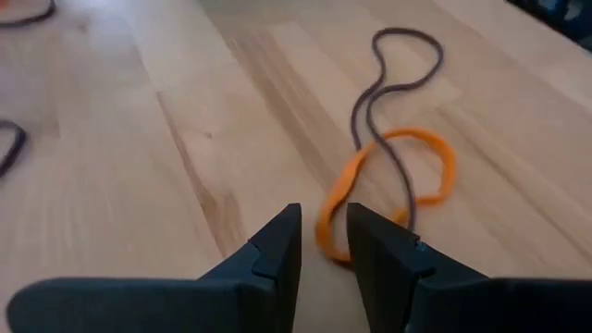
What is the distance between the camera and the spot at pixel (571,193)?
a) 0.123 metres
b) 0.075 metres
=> a)
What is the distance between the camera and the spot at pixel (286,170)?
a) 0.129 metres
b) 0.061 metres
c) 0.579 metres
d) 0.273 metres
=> a)
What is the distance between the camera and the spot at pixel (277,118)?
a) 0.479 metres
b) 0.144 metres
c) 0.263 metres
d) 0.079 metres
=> b)
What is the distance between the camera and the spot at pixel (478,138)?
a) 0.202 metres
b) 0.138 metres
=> b)
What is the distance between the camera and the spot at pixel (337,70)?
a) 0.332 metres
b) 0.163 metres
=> b)
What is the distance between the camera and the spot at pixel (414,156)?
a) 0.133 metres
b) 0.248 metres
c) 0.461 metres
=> a)
